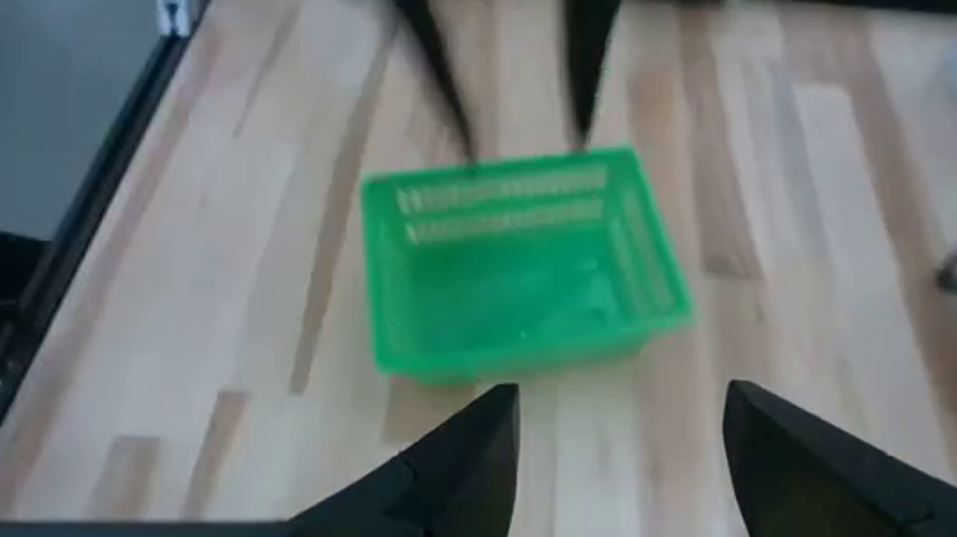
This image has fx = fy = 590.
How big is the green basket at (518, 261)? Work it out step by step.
Real size ≈ 15.4 cm
Edges: (369, 283), (672, 248)
Size in pixels = sqrt((672 - 369)^2 + (283 - 248)^2) = 305 px
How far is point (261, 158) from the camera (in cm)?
38.5
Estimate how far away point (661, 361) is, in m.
0.336
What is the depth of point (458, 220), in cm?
34.2
